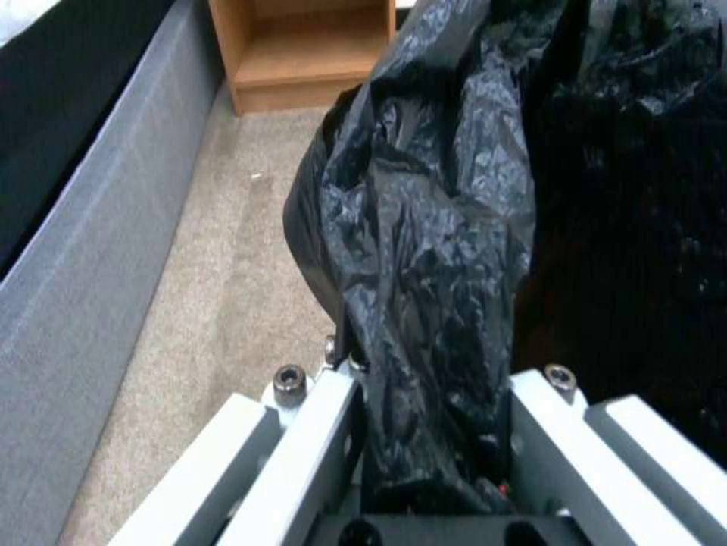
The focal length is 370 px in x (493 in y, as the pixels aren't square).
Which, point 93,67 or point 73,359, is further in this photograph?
point 93,67

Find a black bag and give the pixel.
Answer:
(424,266)

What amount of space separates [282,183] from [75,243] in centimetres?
38.3

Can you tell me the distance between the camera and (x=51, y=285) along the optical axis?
43.2 cm

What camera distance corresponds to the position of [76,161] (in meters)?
0.529

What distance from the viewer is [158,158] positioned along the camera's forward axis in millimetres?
666

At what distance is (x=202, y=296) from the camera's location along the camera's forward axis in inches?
24.86

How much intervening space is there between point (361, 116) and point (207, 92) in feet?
3.034

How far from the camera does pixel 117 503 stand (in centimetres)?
46.2

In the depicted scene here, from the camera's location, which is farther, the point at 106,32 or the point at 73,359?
the point at 106,32

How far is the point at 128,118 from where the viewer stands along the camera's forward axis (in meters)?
0.603

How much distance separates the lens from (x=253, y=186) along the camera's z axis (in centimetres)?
78.2

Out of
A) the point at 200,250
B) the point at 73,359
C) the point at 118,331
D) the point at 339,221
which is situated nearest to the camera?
the point at 339,221

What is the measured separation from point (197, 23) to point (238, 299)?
538mm

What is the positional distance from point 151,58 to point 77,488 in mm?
570

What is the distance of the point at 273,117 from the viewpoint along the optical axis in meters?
0.922

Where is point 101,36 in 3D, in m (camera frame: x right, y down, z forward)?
(-0.421, -0.284, 0.587)

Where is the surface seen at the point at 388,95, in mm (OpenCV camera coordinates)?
(8, -43, 121)
